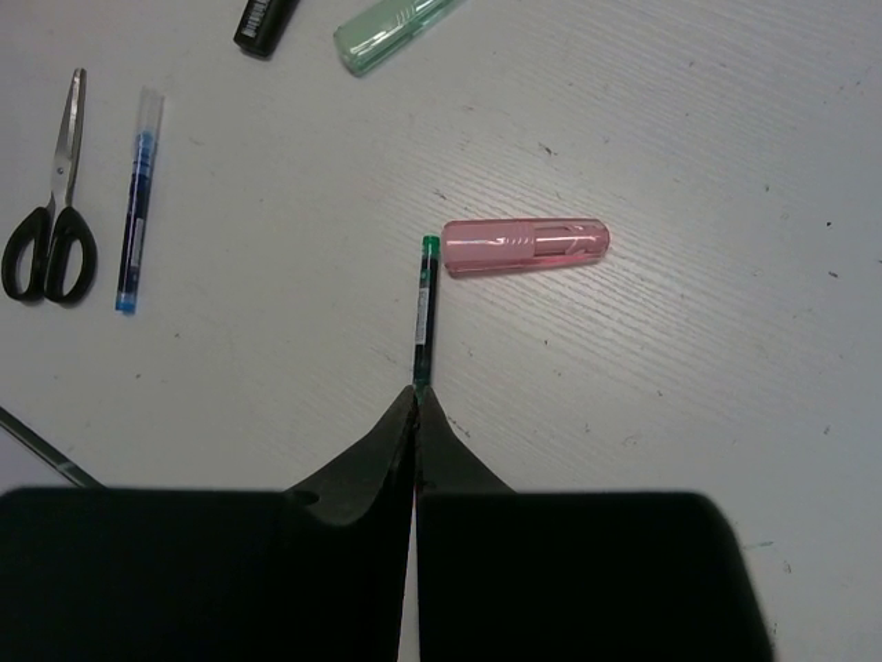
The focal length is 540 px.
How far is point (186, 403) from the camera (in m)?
0.318
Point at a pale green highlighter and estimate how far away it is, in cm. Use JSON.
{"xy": [365, 40], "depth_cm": 30.7}
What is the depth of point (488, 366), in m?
0.284
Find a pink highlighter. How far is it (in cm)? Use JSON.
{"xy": [476, 247], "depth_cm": 28.0}
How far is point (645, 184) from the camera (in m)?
0.277
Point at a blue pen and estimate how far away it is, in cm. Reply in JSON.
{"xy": [152, 99], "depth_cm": 34.3}
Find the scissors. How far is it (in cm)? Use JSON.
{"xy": [53, 235], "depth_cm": 34.2}
